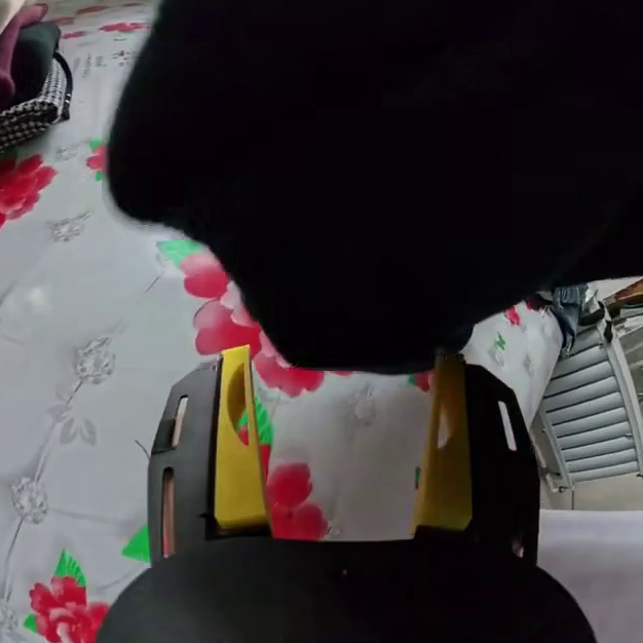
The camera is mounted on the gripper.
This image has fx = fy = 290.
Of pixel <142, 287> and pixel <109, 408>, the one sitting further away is pixel <142, 287>.
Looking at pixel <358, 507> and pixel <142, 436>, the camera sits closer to pixel <142, 436>.
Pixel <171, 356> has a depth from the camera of 0.22 m.
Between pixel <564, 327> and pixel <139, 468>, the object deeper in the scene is pixel <564, 327>.
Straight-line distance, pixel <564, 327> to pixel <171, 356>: 0.95 m.
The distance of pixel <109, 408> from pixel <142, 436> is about 0.03 m.
